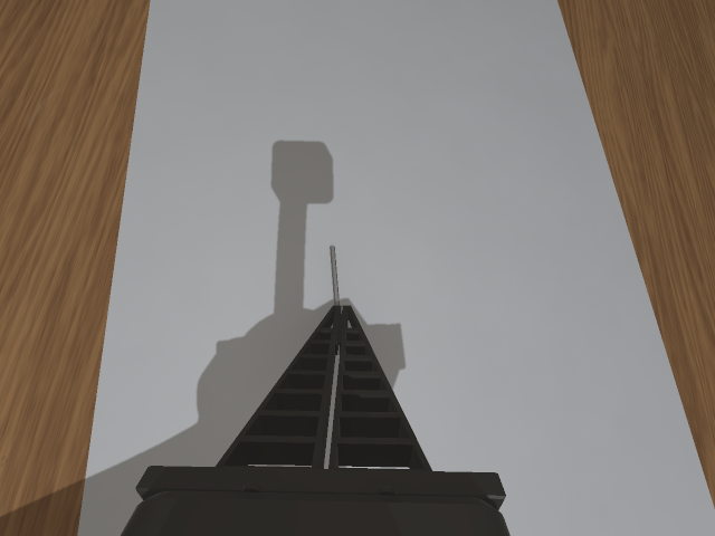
**Which is at less depth: pixel (612, 357) or pixel (600, 85)?**
Closer: pixel (612, 357)

**Which is the more distant of pixel (619, 374) and pixel (660, 181)?**
Pixel (660, 181) is more distant.

**Identify the one closer to the camera: pixel (267, 269) or pixel (711, 345).**
Pixel (267, 269) is closest.

**depth from camera for pixel (606, 151)
Report lengths in inches.**
Somewhere near 9.4 inches.

**What is the true 3D distance from pixel (711, 345) to pixel (660, 181)? Report lengths in inches.**
About 5.3 inches apart.

